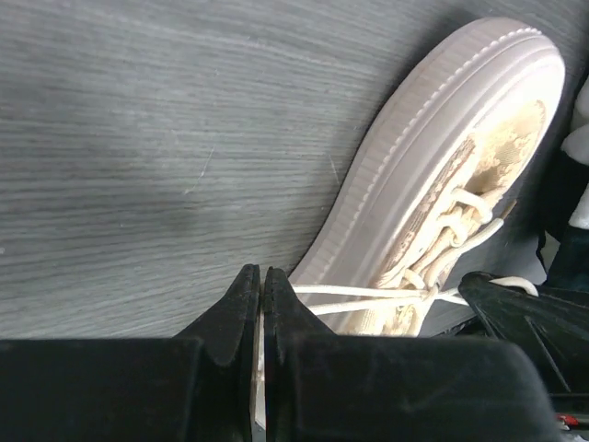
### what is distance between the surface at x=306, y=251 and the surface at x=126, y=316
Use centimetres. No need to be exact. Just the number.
10

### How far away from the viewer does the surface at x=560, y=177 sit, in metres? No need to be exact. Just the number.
0.39

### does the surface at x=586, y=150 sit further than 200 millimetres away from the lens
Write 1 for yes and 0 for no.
1

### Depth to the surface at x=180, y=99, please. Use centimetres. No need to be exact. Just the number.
13

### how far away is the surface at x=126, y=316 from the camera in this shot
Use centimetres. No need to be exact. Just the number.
16

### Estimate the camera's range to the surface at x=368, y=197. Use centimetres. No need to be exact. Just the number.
20

